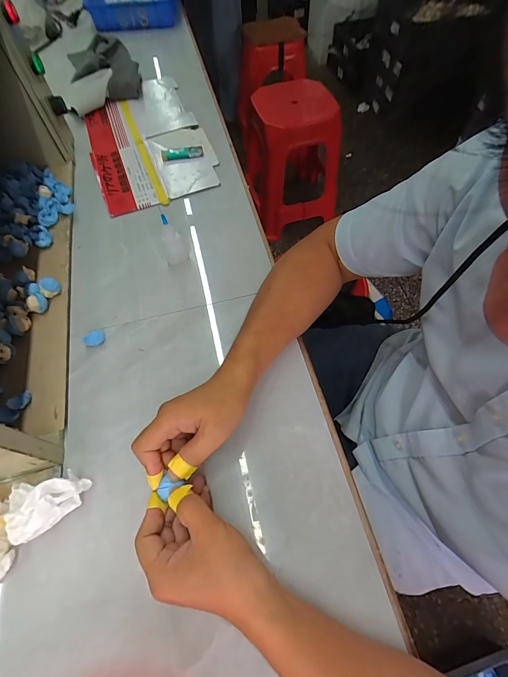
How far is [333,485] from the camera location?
37.2cm

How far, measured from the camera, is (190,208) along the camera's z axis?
1.896 feet

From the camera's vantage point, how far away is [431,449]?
36.8cm

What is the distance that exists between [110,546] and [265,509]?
0.551 ft

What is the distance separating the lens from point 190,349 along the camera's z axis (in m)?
0.456

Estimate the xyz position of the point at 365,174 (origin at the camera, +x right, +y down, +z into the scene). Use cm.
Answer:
(55.4, -81.7, 166.1)

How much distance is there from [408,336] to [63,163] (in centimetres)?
70.2

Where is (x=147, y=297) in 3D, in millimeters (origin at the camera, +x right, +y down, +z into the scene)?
(-160, -62, 502)

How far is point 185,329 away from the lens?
473 millimetres

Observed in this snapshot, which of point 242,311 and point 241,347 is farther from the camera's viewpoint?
point 242,311

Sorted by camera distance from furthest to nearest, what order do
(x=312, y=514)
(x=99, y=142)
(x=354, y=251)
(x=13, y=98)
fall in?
(x=99, y=142) → (x=13, y=98) → (x=354, y=251) → (x=312, y=514)

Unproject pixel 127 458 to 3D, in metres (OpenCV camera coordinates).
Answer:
(-0.147, 0.140, 0.389)

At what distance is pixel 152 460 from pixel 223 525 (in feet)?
0.293

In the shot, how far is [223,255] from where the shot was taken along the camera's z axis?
0.542m

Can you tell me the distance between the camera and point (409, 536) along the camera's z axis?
45.4cm

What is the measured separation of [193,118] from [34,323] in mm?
540

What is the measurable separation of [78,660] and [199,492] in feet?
0.573

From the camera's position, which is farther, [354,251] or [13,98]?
[13,98]

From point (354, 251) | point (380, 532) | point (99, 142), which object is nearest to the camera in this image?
point (354, 251)

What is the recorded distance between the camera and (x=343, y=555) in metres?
0.340

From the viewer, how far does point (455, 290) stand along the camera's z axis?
31.0cm

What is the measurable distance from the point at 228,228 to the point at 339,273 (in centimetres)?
21.9
